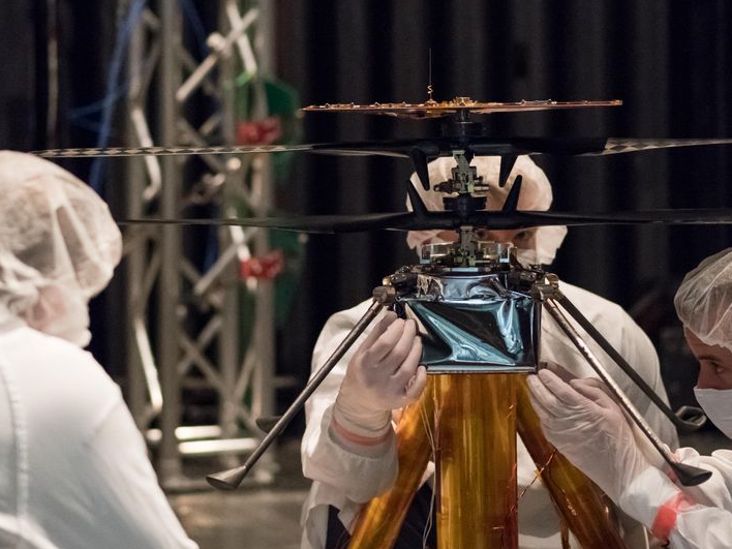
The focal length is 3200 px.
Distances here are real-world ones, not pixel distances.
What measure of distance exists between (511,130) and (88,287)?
22.9ft

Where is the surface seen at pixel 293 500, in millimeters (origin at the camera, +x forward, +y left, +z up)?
(9386, 214, -664)

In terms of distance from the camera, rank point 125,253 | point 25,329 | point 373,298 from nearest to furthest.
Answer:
1. point 25,329
2. point 373,298
3. point 125,253

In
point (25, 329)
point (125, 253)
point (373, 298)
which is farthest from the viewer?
point (125, 253)

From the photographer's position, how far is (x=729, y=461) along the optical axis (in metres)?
4.43

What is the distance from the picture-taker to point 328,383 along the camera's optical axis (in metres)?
5.05

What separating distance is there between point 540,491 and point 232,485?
1151 millimetres

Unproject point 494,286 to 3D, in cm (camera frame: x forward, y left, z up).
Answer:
(375, -15, -1)

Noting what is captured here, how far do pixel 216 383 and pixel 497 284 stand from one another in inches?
227

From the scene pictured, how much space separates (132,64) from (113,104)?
419 mm

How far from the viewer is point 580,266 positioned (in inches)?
423

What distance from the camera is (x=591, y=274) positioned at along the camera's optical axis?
423 inches

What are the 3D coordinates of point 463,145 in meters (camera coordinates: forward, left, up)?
(3.76, -0.11, 0.15)

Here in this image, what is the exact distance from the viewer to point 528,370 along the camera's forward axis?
378cm

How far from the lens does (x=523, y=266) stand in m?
3.98

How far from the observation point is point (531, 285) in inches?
149

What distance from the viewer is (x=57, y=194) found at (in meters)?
3.01

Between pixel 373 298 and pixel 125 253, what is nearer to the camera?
pixel 373 298

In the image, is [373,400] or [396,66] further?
[396,66]

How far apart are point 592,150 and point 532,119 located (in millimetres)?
6449

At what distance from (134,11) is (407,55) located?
1.33 m

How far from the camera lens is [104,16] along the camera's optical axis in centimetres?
989
